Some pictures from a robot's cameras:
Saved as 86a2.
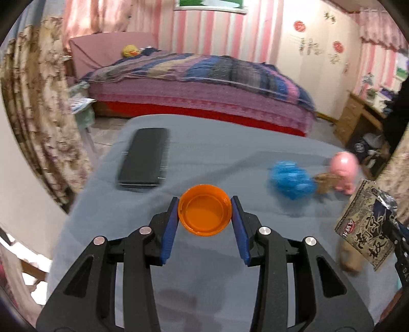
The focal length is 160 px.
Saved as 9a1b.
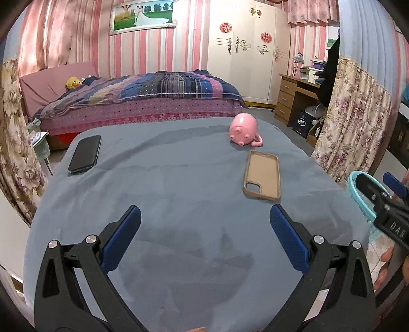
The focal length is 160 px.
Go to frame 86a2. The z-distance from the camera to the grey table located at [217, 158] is 30 cm.
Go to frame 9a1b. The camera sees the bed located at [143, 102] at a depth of 112 cm.
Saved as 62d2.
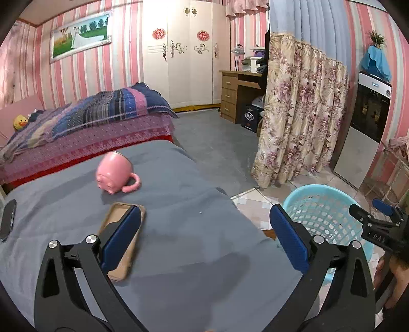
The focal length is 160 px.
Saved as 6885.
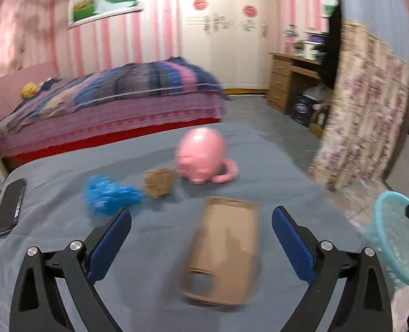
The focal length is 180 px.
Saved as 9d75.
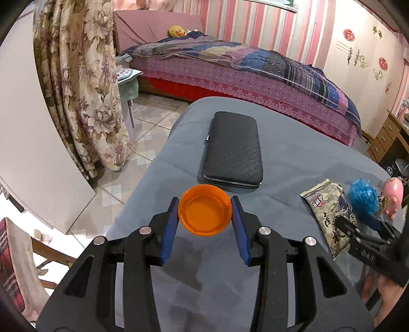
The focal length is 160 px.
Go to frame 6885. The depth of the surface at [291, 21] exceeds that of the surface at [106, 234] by 168 cm.
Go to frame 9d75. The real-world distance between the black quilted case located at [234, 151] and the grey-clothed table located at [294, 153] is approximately 12 cm.
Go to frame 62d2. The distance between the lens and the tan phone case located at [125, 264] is 18 cm.
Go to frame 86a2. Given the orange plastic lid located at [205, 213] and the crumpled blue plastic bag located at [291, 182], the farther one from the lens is the crumpled blue plastic bag.
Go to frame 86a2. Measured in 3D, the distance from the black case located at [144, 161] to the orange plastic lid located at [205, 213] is 19 cm.
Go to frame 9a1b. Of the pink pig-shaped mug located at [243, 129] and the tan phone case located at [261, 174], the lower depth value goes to the tan phone case.
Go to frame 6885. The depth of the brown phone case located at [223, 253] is 20 cm.
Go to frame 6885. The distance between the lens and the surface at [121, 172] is 30 cm.
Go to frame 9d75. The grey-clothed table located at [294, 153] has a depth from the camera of 25 cm.
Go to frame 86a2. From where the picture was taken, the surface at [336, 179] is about 26 cm away.
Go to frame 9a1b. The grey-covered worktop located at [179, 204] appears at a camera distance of 25 cm.
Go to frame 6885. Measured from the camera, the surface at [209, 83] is 107 cm away.
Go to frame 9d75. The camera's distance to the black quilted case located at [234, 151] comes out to 23 cm.
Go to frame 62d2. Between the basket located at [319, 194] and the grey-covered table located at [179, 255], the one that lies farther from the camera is the basket.
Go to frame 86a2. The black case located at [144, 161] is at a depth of 27 cm.
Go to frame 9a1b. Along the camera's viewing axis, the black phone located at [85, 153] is 33 cm out.
